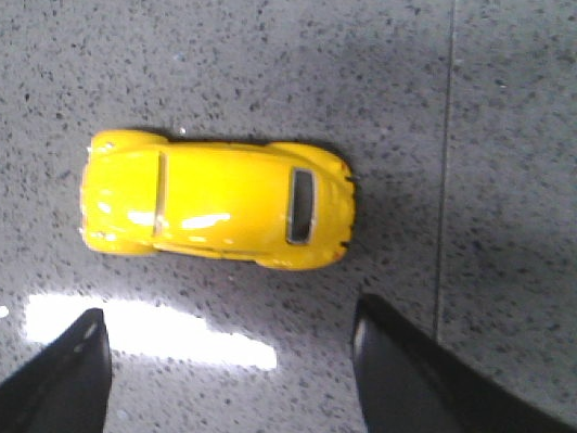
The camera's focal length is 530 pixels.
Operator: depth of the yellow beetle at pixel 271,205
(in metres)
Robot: The yellow beetle at pixel 271,205 sits about 0.183 metres away.
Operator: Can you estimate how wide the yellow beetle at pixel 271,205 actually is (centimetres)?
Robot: Probably around 4.2 centimetres.
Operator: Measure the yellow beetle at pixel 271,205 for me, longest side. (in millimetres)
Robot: It's about 102 millimetres long.
